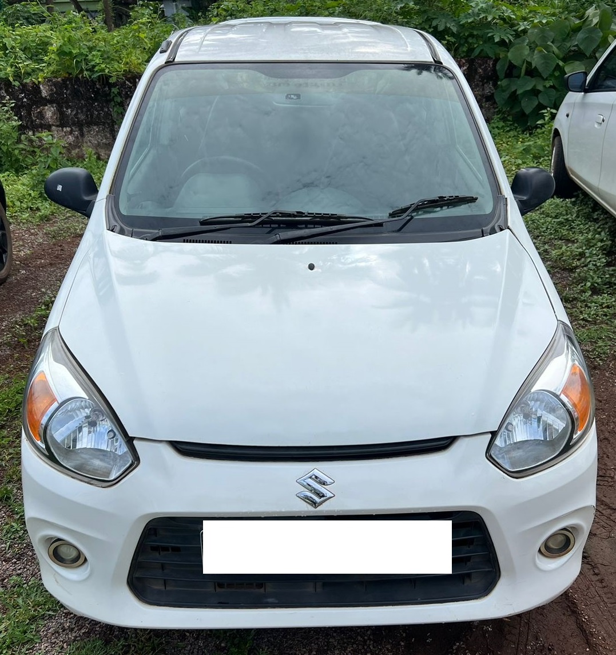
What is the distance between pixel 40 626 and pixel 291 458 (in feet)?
3.71

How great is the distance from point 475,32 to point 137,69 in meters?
3.81

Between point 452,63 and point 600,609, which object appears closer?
point 600,609

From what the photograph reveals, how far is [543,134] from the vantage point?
7082 mm

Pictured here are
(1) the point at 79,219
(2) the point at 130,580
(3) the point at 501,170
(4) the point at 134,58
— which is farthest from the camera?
(4) the point at 134,58

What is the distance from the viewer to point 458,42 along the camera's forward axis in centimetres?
769

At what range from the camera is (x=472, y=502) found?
164cm

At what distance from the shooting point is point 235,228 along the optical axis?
92.0 inches

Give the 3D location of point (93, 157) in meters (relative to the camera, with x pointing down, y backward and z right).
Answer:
(-1.77, -6.95, -2.24)

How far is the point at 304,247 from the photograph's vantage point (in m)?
2.26

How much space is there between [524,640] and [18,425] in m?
2.36

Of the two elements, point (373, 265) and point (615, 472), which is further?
point (615, 472)

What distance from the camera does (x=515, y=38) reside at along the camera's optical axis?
24.9 ft

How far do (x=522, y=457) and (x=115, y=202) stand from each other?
5.55 ft

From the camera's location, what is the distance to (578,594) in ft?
7.34

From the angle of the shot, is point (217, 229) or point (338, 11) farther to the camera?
point (338, 11)

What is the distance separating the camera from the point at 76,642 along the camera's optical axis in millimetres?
2078

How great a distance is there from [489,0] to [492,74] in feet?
3.15

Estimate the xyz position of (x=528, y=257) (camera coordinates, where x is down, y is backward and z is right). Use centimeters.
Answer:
(-24, -229, 76)

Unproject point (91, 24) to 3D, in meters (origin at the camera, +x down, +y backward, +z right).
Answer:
(-3.95, -8.72, -2.83)

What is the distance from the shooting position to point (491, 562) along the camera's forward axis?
5.67ft

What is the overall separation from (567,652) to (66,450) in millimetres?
1594

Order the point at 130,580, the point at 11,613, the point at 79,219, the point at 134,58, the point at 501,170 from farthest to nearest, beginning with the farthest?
the point at 134,58 → the point at 79,219 → the point at 501,170 → the point at 11,613 → the point at 130,580
